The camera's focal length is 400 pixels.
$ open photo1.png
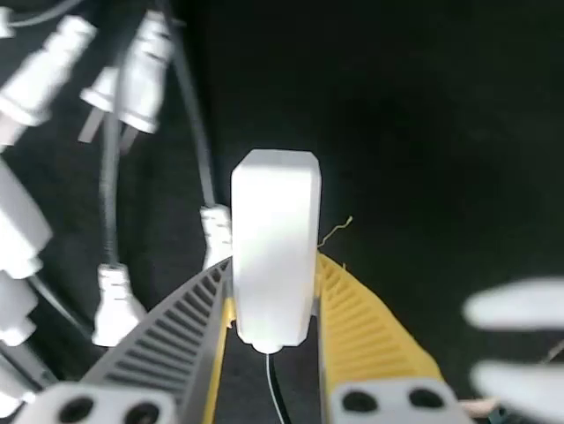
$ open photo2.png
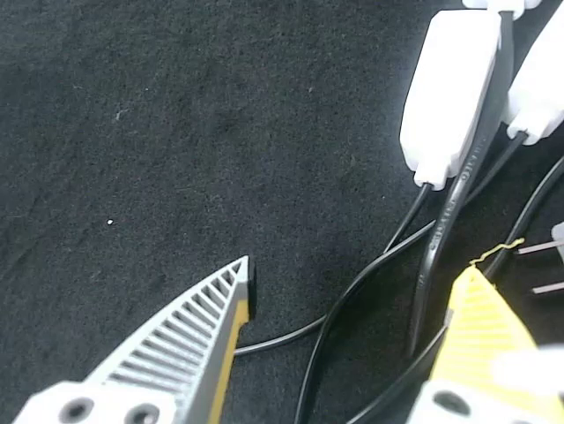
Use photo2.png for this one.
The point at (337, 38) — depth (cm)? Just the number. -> 17.1
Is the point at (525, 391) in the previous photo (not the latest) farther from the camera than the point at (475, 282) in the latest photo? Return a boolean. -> True
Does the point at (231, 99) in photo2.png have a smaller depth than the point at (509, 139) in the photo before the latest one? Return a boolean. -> False
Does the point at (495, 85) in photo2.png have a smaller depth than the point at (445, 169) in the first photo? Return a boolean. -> True
